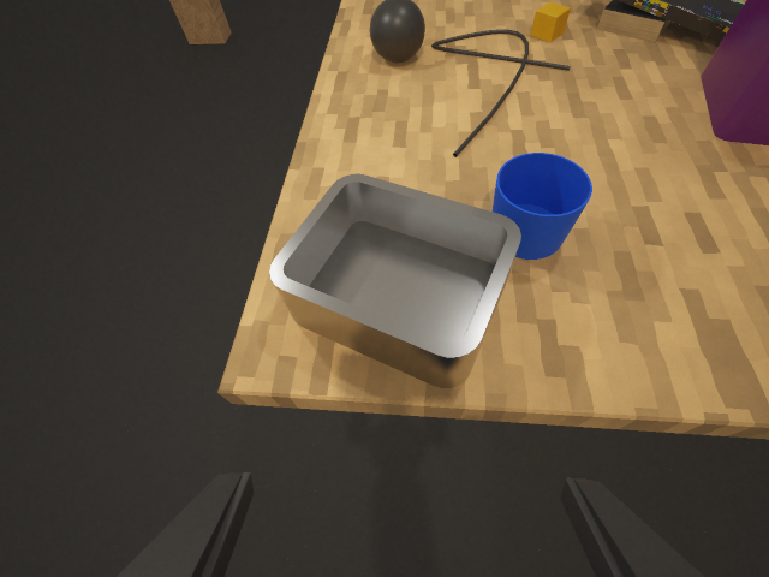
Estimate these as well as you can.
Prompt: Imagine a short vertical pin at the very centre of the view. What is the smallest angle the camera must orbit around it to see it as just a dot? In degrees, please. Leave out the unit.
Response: 33

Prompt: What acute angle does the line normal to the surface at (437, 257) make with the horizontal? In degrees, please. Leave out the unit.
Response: 90

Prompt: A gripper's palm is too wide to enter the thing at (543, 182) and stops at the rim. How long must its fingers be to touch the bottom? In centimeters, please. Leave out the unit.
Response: 5.1

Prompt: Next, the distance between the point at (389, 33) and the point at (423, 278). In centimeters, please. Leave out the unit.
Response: 31.7

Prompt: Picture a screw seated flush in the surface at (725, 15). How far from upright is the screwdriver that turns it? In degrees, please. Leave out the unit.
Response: 9

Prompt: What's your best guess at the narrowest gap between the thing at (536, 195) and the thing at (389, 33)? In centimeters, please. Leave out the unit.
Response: 24.5

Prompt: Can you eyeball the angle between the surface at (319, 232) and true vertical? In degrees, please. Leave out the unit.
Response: 0

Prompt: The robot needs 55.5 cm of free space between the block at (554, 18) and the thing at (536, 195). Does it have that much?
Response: No.

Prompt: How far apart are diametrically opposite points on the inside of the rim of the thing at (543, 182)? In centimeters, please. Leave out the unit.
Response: 6.4

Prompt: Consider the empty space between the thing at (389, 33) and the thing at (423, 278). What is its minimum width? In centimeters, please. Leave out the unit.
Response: 24.1

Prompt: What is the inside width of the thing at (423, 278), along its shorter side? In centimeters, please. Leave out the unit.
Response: 9.9

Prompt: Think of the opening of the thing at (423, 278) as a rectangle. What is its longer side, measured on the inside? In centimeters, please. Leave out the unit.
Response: 12.9

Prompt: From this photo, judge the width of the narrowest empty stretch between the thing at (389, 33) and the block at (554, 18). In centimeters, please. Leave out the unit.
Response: 14.1

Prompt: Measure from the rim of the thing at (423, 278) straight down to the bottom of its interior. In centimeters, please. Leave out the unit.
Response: 4.4

